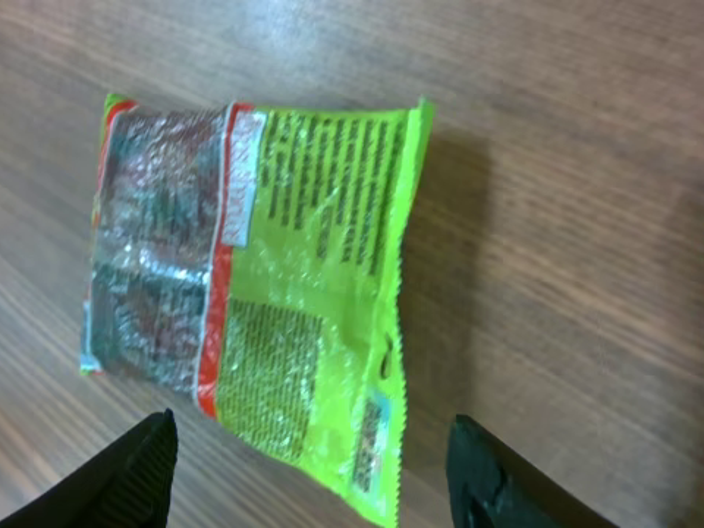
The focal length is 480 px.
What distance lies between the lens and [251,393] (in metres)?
0.179

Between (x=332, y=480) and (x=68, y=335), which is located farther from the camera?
(x=68, y=335)

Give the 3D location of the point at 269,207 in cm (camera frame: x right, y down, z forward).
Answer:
(-3.0, -2.0, 16.8)

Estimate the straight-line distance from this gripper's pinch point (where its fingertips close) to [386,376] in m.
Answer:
0.069

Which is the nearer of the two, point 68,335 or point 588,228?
point 588,228

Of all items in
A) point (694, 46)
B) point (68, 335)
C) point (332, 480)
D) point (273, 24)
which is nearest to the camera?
point (694, 46)

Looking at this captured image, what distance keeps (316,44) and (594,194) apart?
11.6 cm

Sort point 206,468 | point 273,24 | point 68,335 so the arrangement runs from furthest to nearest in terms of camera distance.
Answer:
1. point 68,335
2. point 206,468
3. point 273,24

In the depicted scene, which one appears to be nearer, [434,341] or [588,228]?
[588,228]

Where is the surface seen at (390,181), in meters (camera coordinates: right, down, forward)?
(0.013, -0.028, 0.161)

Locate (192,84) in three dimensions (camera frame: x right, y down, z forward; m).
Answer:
(-0.072, -0.081, 0.209)

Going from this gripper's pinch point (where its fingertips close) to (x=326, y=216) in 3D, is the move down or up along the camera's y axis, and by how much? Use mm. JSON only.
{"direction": "up", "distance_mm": 51}

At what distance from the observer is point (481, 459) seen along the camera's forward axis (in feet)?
0.255

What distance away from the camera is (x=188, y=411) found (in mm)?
226

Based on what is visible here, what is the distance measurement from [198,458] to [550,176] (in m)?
0.198

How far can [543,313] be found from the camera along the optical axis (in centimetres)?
16.7

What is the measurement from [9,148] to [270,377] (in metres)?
0.217

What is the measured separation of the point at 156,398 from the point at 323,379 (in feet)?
0.366

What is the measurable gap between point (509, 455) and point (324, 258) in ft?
0.329

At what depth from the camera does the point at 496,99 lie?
6.55 inches

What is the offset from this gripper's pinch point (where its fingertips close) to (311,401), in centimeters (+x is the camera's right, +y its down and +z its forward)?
(-0.7, 1.6, 8.0)

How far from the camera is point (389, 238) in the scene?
0.161 meters

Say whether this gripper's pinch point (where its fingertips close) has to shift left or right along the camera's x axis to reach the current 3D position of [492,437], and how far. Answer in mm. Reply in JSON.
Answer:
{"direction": "right", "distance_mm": 32}

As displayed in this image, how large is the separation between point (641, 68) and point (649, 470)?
0.415 ft

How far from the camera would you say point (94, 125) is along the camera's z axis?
0.762 feet

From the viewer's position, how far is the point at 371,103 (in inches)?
7.15

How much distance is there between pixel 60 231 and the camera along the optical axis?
0.813 ft
